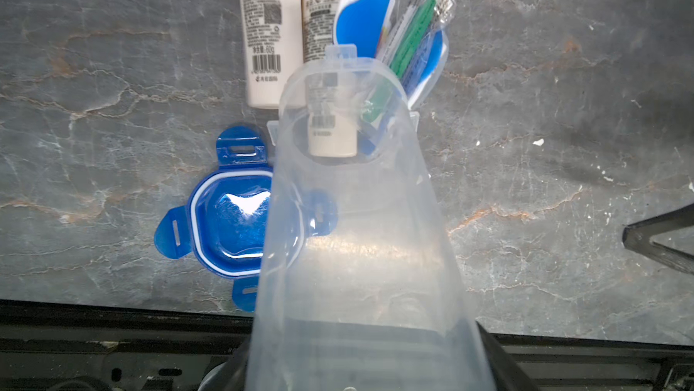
Figure out the distance from the fingertips to the container at (366, 339). I need it in cm. A rough figure will do. Leave out the unit.
4
